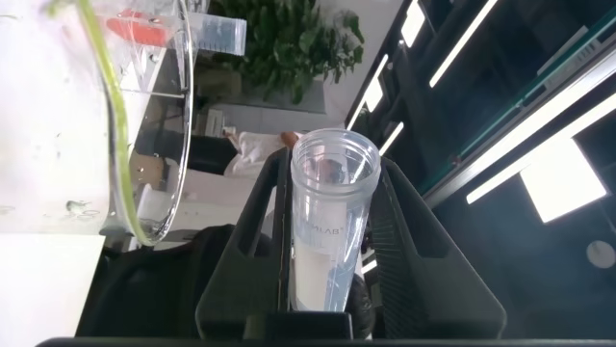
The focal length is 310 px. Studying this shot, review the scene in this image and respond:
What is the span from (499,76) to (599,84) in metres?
1.194

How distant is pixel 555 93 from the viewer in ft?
8.561

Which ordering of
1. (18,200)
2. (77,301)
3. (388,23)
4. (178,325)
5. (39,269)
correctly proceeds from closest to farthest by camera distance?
1. (18,200)
2. (39,269)
3. (77,301)
4. (178,325)
5. (388,23)

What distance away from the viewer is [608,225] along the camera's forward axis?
2717mm

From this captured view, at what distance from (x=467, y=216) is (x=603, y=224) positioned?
4.944ft

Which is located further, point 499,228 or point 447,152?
point 447,152

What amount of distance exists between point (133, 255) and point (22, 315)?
0.808 m

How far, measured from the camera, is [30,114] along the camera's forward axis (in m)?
0.183

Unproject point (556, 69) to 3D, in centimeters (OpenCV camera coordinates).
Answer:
(208.6, -88.8, 256.8)

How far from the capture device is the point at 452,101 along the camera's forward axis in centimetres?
431.7

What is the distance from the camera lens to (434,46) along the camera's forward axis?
4523 mm

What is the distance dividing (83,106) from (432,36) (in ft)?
16.623

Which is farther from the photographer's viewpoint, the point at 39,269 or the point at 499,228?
the point at 499,228

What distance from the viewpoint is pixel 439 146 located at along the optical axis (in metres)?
4.450

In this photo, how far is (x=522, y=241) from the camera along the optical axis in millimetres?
3470

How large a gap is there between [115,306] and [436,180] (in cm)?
402.3

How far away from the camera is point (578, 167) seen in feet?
8.973

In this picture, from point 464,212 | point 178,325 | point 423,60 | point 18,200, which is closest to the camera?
point 18,200

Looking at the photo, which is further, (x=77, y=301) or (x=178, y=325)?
(x=178, y=325)

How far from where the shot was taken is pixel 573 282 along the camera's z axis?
9.779 feet

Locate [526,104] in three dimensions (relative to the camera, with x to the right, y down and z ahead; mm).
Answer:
(2073, -680, 2913)

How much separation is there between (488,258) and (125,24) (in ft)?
14.774

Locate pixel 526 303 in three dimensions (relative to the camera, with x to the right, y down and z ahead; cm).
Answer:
(242.7, 138.2, 339.2)
